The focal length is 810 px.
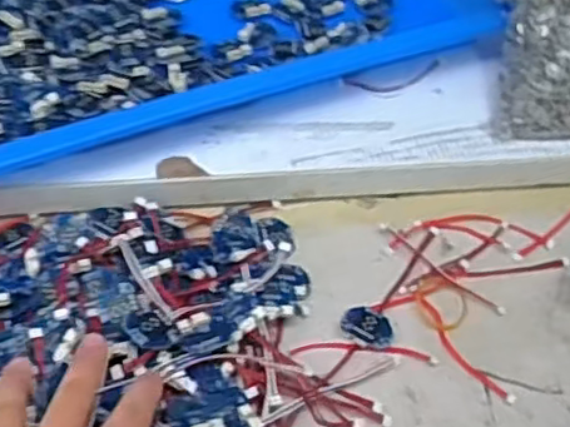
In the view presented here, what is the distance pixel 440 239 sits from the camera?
0.510 m

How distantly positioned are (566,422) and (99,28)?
38.7 cm

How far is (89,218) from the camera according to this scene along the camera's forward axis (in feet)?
1.599

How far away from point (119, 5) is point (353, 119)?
0.630ft

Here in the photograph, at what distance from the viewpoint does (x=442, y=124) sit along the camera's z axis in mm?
540

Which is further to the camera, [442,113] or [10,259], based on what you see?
[442,113]

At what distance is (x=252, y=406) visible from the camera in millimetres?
424

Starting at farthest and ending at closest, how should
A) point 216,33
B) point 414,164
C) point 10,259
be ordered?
point 216,33, point 414,164, point 10,259

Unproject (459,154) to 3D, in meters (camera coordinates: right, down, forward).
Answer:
(0.112, -0.038, 0.529)

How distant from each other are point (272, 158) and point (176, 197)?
65 millimetres

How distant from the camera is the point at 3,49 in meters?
0.530

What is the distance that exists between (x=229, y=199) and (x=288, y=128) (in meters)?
0.068

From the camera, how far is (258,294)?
45.3 centimetres

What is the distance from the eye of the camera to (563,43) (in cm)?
51.6

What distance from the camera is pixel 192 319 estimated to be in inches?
16.77

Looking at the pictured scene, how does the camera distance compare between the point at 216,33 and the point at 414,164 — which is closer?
the point at 414,164

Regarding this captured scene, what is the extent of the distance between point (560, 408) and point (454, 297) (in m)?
0.083

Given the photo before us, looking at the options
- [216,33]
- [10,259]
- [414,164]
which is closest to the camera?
[10,259]

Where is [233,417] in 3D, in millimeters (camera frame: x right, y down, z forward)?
(-26, 103, 414)

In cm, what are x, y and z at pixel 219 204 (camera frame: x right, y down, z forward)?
(-4.0, -0.6, 50.1)

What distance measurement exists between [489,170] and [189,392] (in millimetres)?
246

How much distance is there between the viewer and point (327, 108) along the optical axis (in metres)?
0.546
